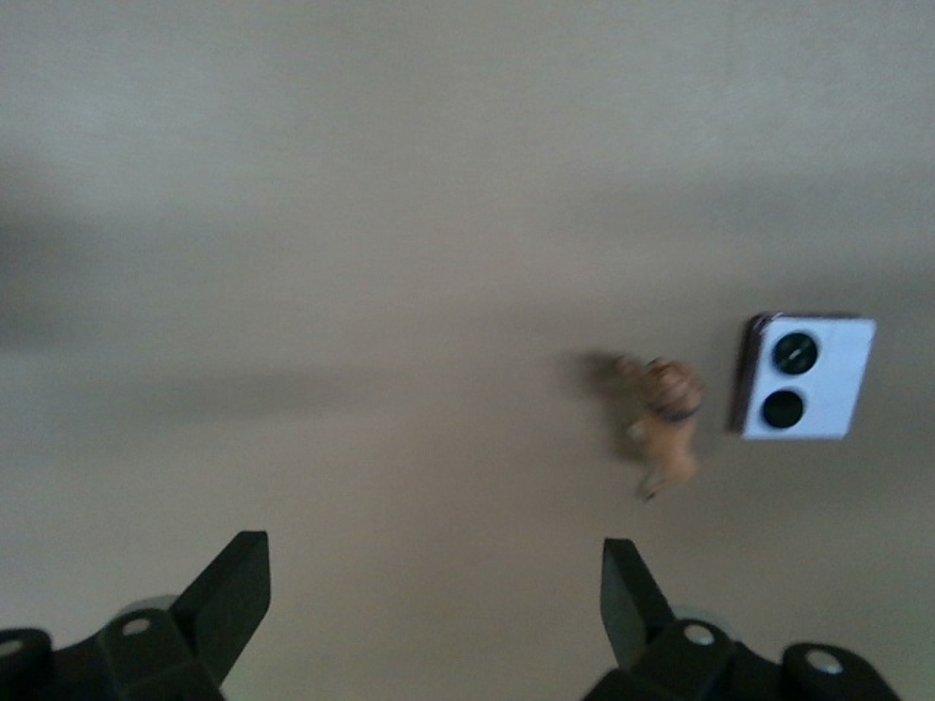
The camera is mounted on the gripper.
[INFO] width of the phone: 8.1 cm
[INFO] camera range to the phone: 36.6 cm
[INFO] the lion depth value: 32.0 cm
